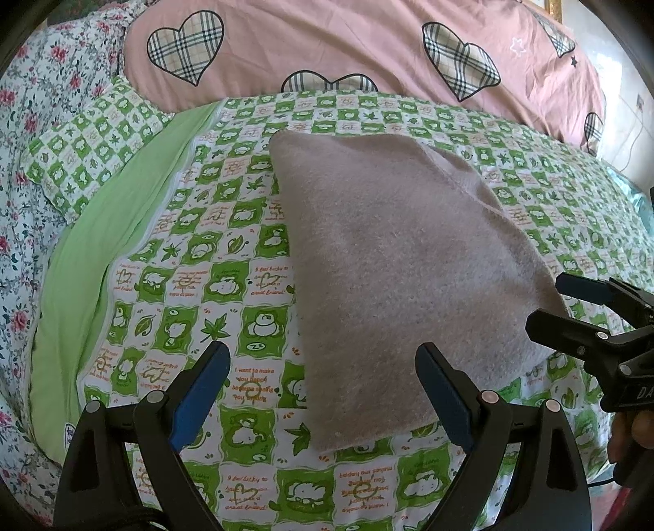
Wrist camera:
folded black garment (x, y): not in frame
green frog-print quilt (x, y): (196, 261)
